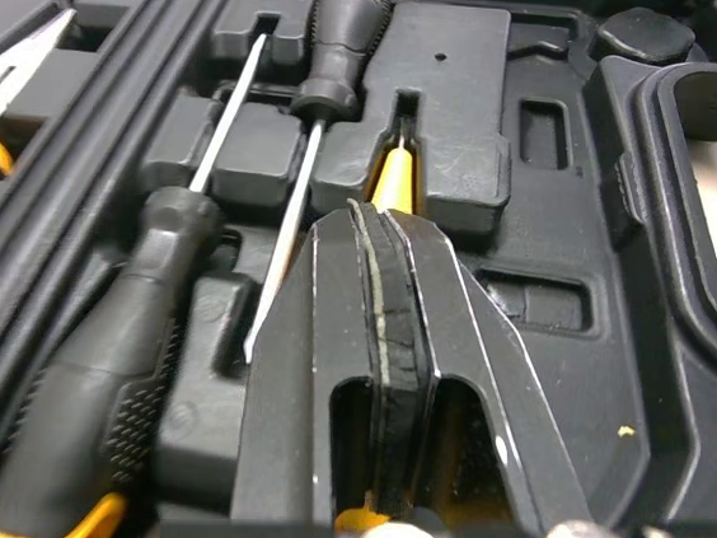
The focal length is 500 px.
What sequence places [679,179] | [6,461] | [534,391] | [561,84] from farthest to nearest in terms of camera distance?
[561,84] > [679,179] > [6,461] > [534,391]

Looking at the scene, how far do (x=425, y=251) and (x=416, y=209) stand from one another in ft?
0.178

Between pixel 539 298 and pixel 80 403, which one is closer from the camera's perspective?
pixel 80 403

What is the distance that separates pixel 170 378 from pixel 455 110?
101 mm

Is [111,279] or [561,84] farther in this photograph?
[561,84]

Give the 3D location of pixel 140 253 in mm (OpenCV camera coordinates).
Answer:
(-48, -3, 109)

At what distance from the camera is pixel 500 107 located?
0.139 meters

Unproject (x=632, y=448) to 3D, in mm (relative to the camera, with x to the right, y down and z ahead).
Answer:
(54, 35, 99)

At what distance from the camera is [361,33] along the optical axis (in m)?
0.158

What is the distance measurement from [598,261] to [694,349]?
0.030m

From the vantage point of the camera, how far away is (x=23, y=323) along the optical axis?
0.100 m

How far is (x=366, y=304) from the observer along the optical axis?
6.5 centimetres

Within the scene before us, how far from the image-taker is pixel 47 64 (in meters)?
0.149

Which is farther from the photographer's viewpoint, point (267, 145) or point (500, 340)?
point (267, 145)

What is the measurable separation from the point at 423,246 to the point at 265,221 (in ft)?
0.233

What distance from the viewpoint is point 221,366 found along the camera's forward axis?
4.05 inches

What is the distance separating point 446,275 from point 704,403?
0.063 meters

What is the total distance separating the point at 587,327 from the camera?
11.4 centimetres

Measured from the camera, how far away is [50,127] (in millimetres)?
129

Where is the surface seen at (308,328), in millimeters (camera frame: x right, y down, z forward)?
(-6, 7, 63)

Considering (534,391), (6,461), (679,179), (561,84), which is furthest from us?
(561,84)

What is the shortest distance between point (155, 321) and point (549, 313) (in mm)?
88

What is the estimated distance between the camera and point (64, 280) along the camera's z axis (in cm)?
10.6
